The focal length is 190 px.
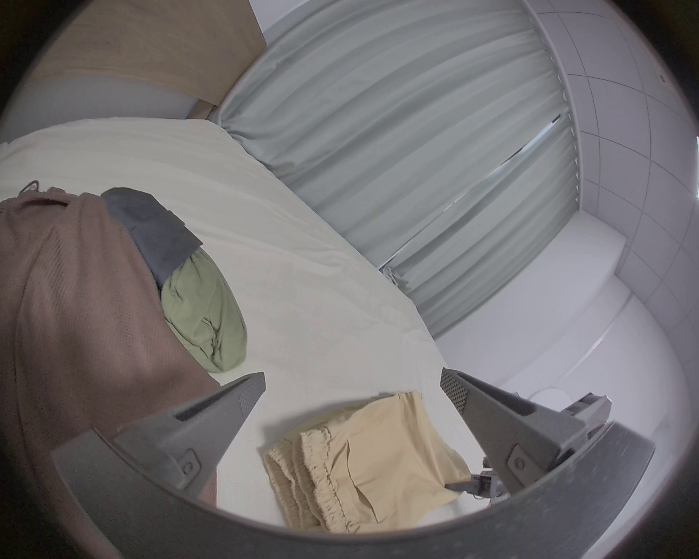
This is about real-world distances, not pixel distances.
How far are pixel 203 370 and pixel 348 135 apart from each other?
1140mm

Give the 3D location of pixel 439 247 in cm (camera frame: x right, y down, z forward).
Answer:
(69.9, -24.5, 136.5)

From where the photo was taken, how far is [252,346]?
22.7 centimetres

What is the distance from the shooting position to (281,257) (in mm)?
425

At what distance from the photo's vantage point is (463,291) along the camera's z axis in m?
1.738

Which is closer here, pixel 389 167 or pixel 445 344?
pixel 389 167

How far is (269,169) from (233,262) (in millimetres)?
833

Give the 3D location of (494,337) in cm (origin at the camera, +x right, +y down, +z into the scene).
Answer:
(157.5, 63.5, 168.7)

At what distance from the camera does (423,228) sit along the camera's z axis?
1286mm

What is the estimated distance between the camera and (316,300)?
431 mm

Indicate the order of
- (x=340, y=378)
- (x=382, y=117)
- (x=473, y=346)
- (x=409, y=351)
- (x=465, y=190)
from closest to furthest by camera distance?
(x=340, y=378), (x=409, y=351), (x=382, y=117), (x=465, y=190), (x=473, y=346)

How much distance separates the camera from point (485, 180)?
3.638 ft

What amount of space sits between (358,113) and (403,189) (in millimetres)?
516

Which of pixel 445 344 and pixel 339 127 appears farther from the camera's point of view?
pixel 445 344

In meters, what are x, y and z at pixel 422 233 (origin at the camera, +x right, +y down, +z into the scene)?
(0.534, -0.333, 1.309)

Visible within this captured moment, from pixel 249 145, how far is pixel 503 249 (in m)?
2.157

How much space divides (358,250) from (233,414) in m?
1.294

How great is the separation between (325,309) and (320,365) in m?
0.156

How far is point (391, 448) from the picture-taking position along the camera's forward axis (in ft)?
0.799

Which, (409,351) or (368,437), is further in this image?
(409,351)

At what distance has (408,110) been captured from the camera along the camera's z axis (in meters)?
0.799

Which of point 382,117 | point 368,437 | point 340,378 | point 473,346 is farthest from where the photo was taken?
point 473,346

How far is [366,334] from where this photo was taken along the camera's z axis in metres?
0.517
